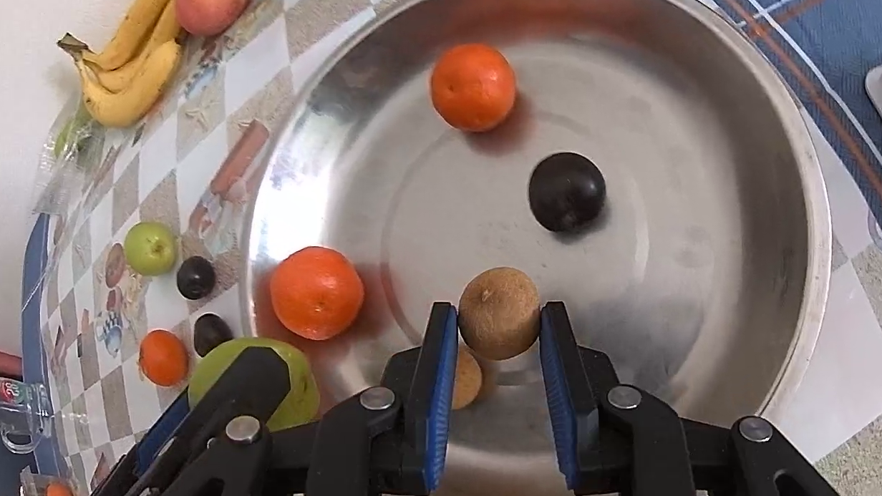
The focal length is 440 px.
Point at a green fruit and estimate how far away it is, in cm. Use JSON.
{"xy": [150, 245], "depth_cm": 22.3}
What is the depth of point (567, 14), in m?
0.18
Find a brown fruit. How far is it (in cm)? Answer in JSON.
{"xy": [500, 300], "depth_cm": 11.6}
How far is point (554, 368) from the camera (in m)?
0.09
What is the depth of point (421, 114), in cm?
20.5
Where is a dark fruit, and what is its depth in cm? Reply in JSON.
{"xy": [568, 187], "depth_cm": 14.7}
